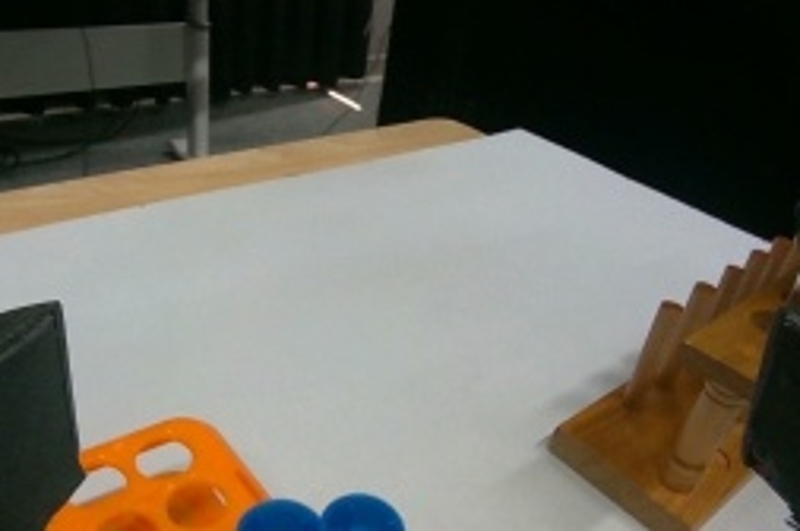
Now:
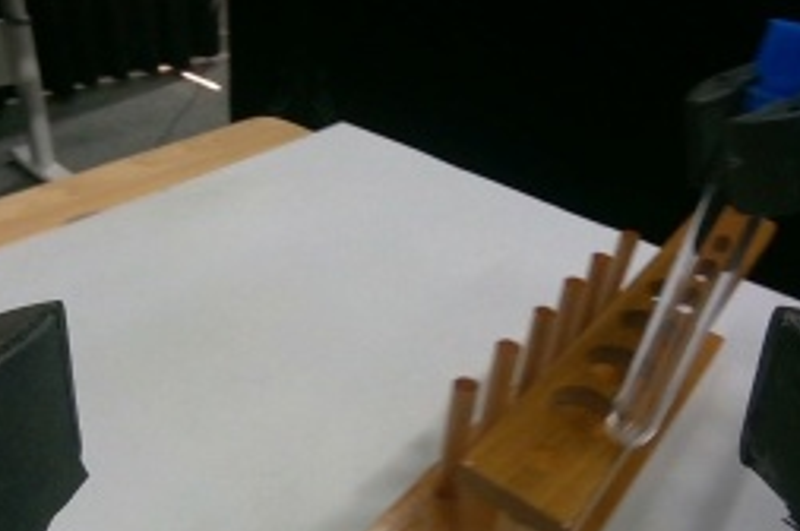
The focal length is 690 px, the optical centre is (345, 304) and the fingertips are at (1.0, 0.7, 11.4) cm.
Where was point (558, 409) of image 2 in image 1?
[756, 323]
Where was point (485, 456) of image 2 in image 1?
[703, 340]
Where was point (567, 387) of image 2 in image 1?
[763, 311]
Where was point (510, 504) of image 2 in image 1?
[723, 375]
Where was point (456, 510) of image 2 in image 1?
[642, 419]
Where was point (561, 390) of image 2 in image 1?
[758, 312]
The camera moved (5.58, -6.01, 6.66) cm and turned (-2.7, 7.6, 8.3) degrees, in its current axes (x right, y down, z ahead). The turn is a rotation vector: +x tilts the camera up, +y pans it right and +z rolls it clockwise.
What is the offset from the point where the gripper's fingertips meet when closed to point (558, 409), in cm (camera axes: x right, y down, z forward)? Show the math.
In image 1: (756, 323)
Lens distortion: small
With the camera's turn undone = (756, 323) rotated by (2.7, -7.6, -8.3) degrees = (638, 241)
Shift in y = 241 - 409 = -168 px
Pixels from centre = 241 - 304 = -63 px
Depth = (focal length · move down - pixels from centre · move ahead) / shift = (690 · (-6.01) - (-63) · 6.66) / (-168) = (-4146.9 - (-419.58)) / (-168) = -3727.32 / (-168) = 22.2 cm
Right of the camera = (x - centre x) · depth / focal length = (558 - 345) · 22.2 / 690 = 6.9 cm
Down from the camera = (y - centre y) · depth / focal length = (409 - 304) · 22.2 / 690 = 3.4 cm
Offset = (right, down, depth) - fingertips = (6.9, 3.4, 22.2) - (1.0, 0.7, 11.4) = (5.9, 2.7, 10.8) cm
Would closing now pinch that exact spot? no
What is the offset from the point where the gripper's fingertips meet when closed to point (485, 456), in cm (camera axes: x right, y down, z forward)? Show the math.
In image 1: (703, 340)
Lens distortion: small
With the camera's turn undone = (703, 340) rotated by (2.7, -7.6, -8.3) degrees = (593, 264)
Shift in y = 264 - 456 = -192 px
Pixels from centre = 264 - 304 = -40 px
Depth = (focal length · move down - pixels from centre · move ahead) / shift = (690 · (-6.01) - (-40) · 6.66) / (-192) = (-4146.9 - (-266.4)) / (-192) = -3880.5 / (-192) = 20.2 cm
Right of the camera = (x - centre x) · depth / focal length = (485 - 345) · 20.2 / 690 = 4.1 cm
Down from the camera = (y - centre y) · depth / focal length = (456 - 304) · 20.2 / 690 = 4.4 cm
Offset = (right, down, depth) - fingertips = (4.1, 4.4, 20.2) - (1.0, 0.7, 11.4) = (3.1, 3.7, 8.8) cm
Would closing now pinch that exact spot? no
